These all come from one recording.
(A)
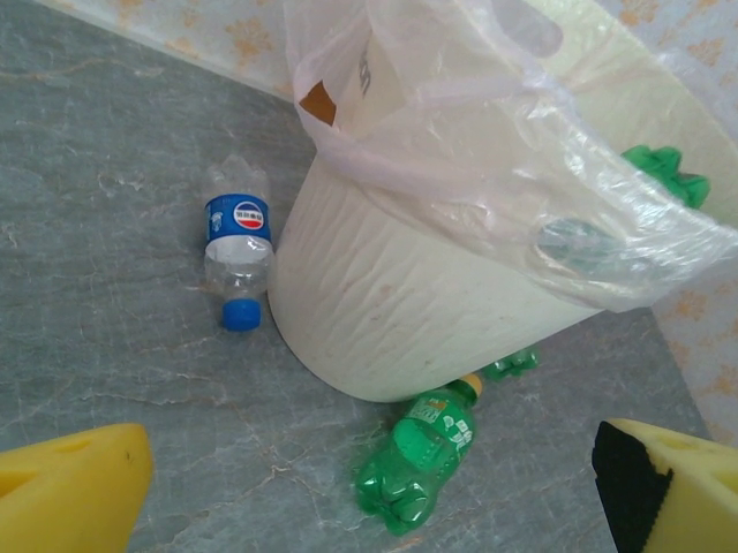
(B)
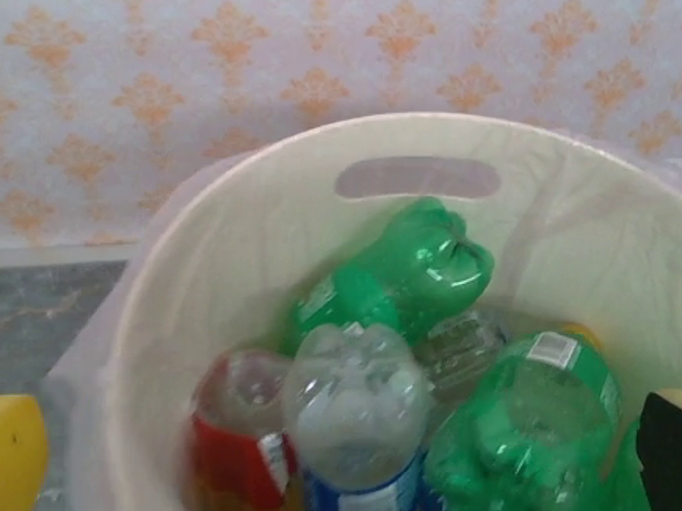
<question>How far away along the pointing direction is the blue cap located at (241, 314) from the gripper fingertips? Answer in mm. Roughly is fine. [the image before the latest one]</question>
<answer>246</answer>
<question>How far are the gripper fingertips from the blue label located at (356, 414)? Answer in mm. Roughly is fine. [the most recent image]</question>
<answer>160</answer>
